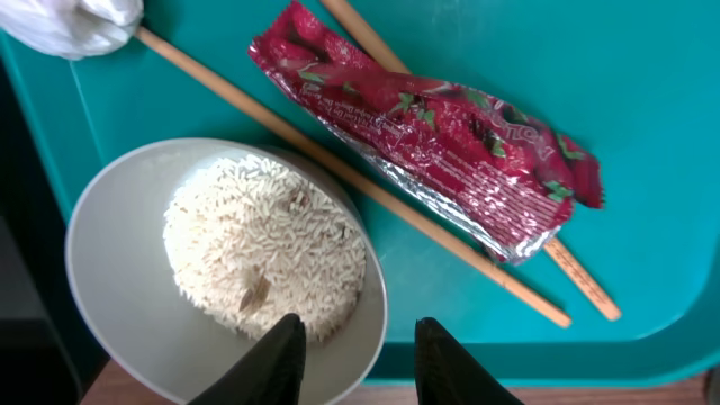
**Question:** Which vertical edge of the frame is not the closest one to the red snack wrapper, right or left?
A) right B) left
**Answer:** B) left

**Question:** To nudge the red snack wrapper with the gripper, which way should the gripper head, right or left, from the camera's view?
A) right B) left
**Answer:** A) right

